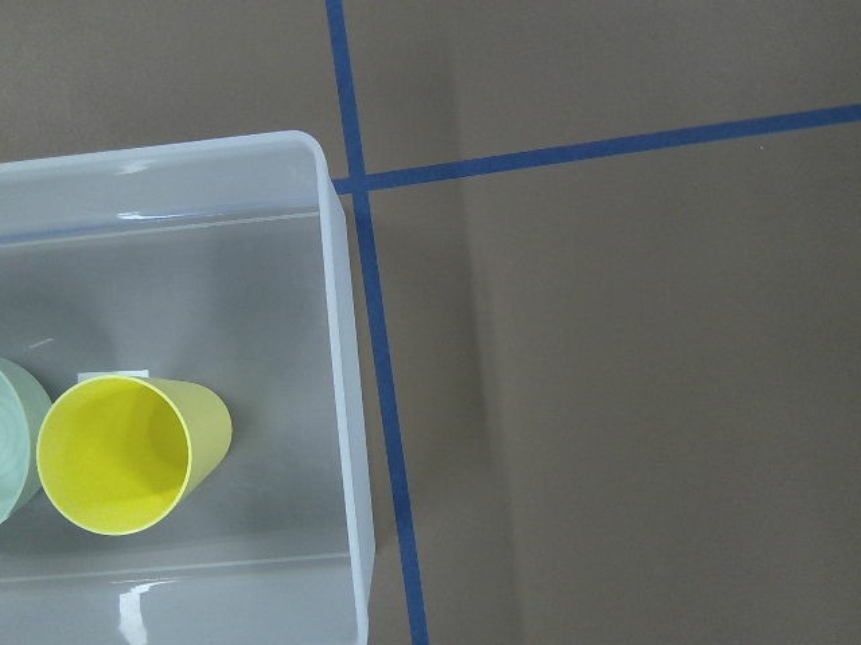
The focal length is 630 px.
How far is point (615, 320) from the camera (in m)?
0.371
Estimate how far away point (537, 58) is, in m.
0.375
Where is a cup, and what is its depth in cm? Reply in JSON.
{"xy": [115, 453], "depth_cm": 34.8}
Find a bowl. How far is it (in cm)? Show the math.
Location: (11, 433)
Edge pixels: (26, 370), (26, 503)
Size in pixels = 503 − 370 = 133 px
True size ≈ 7.7 cm
Distance from the camera = focal length × true size / size in pixels = 630 × 7.7 / 133 = 36.5 cm
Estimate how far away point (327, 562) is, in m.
0.374
